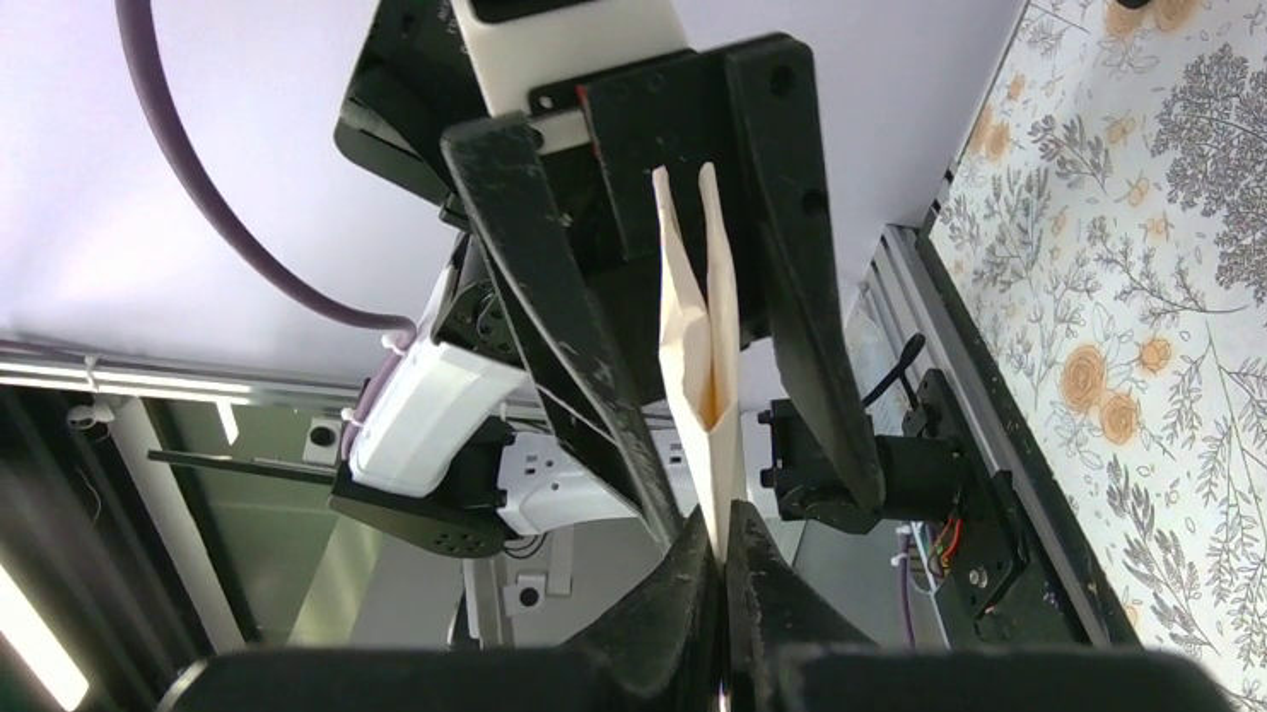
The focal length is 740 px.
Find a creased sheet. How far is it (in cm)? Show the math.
Location: (695, 323)
Edge pixels: (661, 365), (738, 362)
Size in pixels = sqrt((738 - 661)^2 + (365 - 362)^2) = 77 px
Actual size: about 1.4 cm
Distance = focal length * actual size / size in pixels = 740 * 1.4 / 77 = 13.5 cm
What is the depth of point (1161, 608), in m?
0.356
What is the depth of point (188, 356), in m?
0.803
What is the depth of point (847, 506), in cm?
49.7
